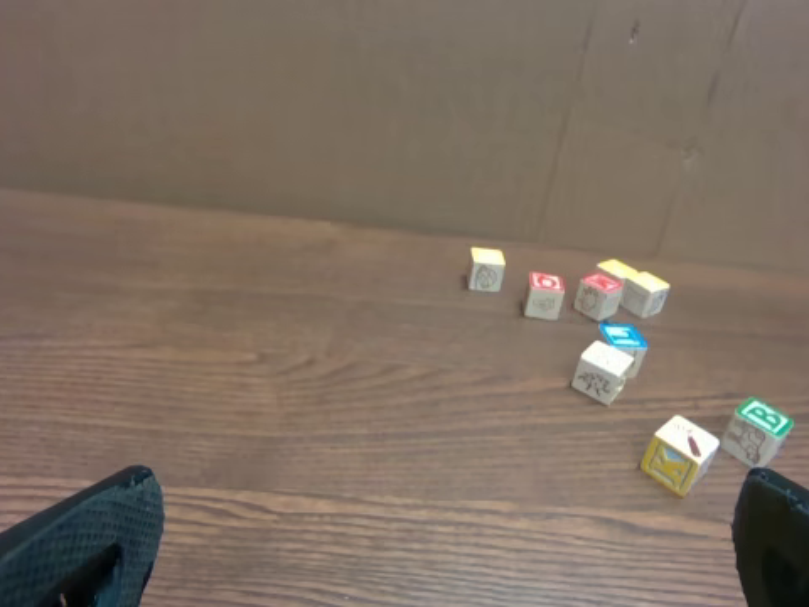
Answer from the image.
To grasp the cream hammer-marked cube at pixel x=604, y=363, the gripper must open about 3 cm.
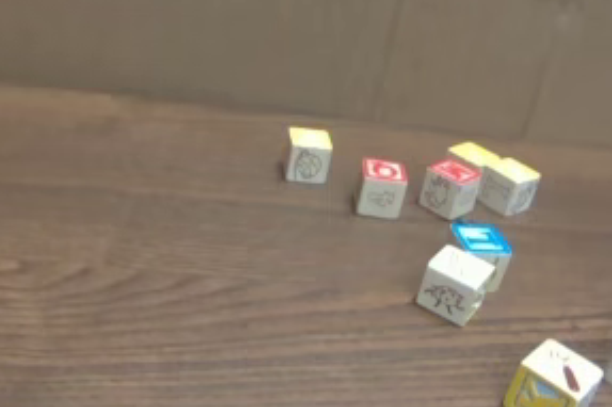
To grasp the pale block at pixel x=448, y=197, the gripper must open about 4 cm.
